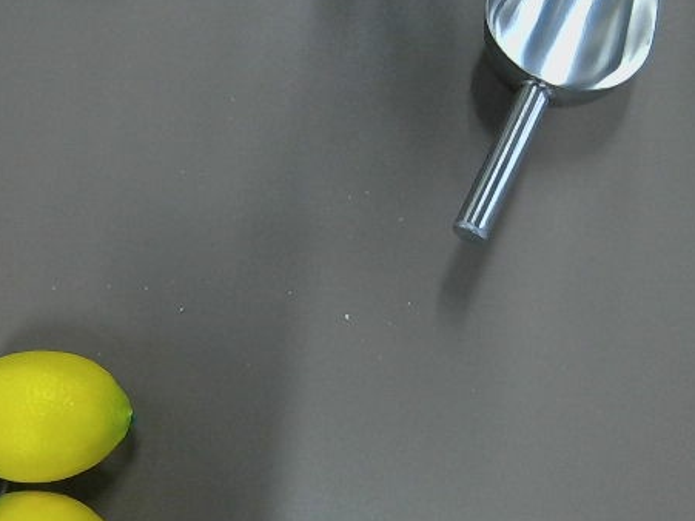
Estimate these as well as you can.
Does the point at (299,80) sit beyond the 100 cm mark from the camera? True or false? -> False.
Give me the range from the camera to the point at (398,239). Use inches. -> 16.7 in, roughly.
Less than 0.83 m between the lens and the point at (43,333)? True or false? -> True.
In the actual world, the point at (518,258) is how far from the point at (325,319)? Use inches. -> Estimated: 4.7 in.
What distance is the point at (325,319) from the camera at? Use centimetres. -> 41.9 cm or so.
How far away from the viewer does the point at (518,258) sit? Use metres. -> 0.424 m.
